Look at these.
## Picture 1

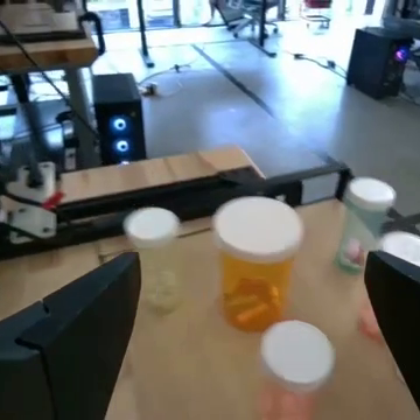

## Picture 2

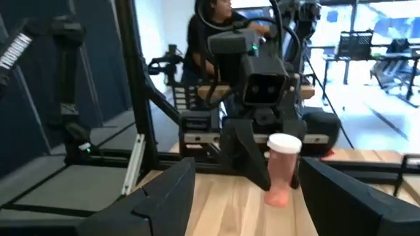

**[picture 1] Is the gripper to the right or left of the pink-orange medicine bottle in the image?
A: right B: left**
B

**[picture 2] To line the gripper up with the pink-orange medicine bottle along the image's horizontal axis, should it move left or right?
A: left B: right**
B

